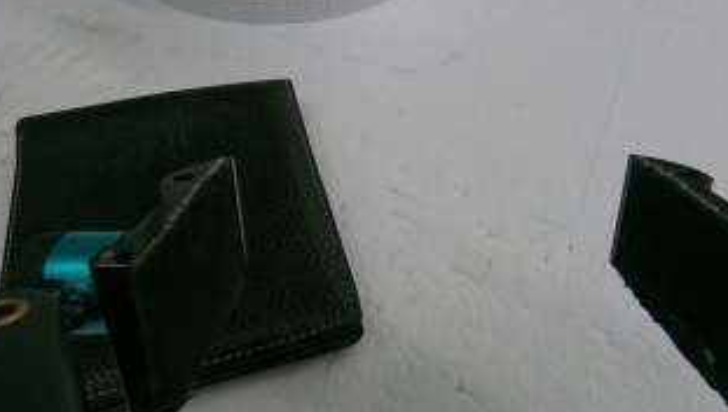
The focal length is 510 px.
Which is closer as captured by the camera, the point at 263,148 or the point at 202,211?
the point at 202,211

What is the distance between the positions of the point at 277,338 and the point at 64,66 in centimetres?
17.3

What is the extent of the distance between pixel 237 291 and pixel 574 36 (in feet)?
0.716

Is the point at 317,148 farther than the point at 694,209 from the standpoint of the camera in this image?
Yes

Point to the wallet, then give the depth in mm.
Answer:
(92, 169), 170 mm

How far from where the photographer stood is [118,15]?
25.6 centimetres

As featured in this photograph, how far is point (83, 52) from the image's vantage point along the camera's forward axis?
0.777ft

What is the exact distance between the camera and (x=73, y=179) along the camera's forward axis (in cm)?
16.7

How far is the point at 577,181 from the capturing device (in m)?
0.187

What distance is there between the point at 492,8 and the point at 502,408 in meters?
0.206

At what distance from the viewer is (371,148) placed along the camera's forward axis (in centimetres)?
19.8

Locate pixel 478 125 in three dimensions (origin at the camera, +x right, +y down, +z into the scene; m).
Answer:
(0.047, -0.033, 0.207)

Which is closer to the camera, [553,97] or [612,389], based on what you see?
[612,389]

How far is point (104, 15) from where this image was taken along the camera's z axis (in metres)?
0.256

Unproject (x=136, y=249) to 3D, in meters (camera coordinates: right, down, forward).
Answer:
(-0.032, 0.006, 0.074)

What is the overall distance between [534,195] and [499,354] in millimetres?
64

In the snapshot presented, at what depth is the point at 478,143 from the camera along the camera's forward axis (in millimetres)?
200

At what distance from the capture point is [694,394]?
0.137 metres
